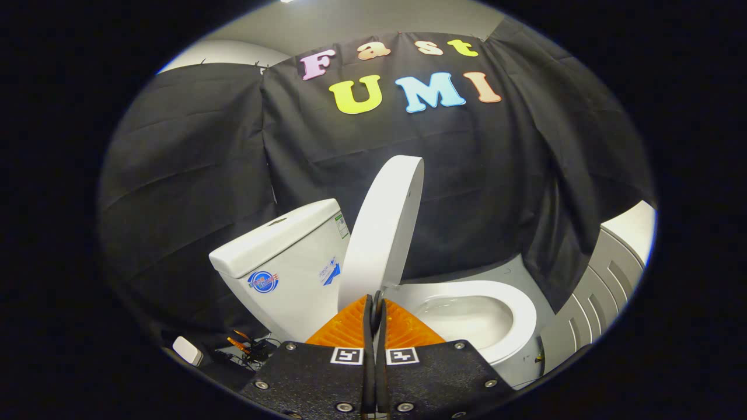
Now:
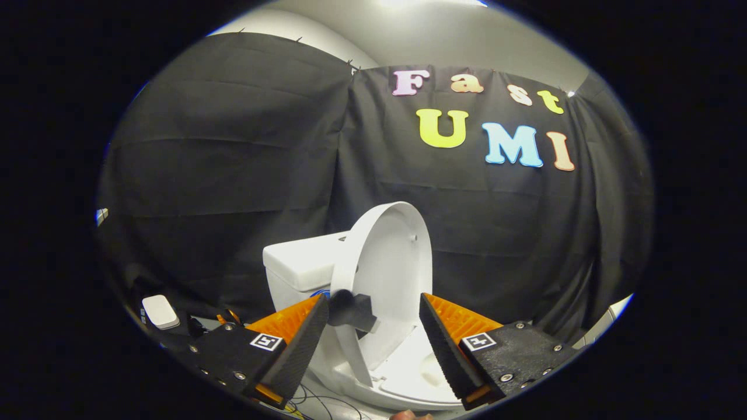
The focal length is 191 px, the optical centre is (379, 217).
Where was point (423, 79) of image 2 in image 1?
[330, 57]
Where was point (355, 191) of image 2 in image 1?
[294, 179]
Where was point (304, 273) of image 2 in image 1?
[234, 259]
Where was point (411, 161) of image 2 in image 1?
[334, 134]
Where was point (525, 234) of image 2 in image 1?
[472, 171]
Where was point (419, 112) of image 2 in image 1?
[331, 88]
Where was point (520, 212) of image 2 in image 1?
[459, 151]
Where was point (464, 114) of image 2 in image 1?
[376, 77]
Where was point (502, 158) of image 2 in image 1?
[422, 106]
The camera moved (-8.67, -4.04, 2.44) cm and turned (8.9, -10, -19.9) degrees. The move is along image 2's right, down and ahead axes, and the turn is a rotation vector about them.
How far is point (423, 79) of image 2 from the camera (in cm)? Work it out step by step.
Same point in image 1: (330, 57)
Lens distortion: too large to triangulate
Estimated depth ≈ 98.9 cm
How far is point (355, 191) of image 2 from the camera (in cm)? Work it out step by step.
Same point in image 1: (294, 179)
Lens distortion: too large to triangulate
Estimated depth ≈ 109.3 cm
